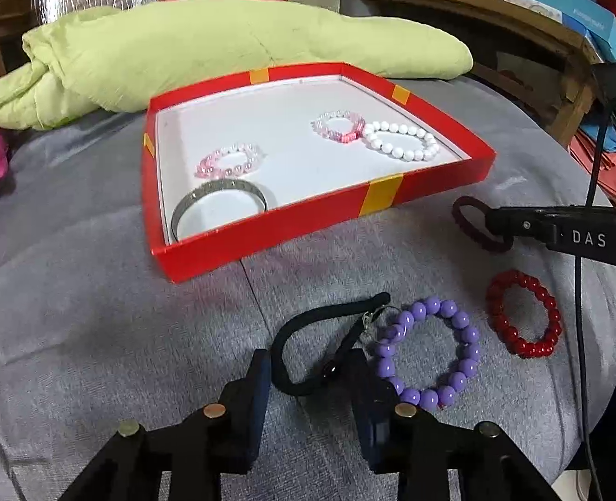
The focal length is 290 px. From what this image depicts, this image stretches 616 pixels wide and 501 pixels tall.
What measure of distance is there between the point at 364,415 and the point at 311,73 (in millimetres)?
398

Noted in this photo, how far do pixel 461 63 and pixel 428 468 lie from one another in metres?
0.618

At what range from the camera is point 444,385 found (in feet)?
0.379

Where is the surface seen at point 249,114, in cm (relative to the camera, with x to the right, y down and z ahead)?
(-6.1, -14.5, 27.2)

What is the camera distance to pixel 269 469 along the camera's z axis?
9.3 centimetres

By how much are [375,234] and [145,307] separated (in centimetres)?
14.2

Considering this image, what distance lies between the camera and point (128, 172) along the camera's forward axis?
22.9 centimetres

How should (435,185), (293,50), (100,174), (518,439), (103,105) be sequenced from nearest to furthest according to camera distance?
1. (518,439)
2. (435,185)
3. (100,174)
4. (103,105)
5. (293,50)

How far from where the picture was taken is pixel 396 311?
14.0 centimetres

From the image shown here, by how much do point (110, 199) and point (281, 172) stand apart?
152 millimetres

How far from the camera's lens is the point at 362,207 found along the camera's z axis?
174mm

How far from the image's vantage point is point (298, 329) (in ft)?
0.434

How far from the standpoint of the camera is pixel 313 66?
1.099 ft

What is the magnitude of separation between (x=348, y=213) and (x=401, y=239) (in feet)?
0.119

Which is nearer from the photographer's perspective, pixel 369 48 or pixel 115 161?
pixel 115 161

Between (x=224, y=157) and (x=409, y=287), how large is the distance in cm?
17.1

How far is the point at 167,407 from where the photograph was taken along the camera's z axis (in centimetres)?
10.5

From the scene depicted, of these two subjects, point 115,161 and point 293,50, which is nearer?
point 115,161

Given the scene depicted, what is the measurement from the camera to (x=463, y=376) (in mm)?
113

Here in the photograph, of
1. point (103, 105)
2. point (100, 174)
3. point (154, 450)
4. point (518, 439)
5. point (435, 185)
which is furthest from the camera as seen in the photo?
point (103, 105)

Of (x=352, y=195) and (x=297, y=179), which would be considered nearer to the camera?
(x=352, y=195)

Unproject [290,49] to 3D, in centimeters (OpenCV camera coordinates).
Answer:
(-2.3, -28.9, 33.4)

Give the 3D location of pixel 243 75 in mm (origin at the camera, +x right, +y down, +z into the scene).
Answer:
(-80, -226, 308)
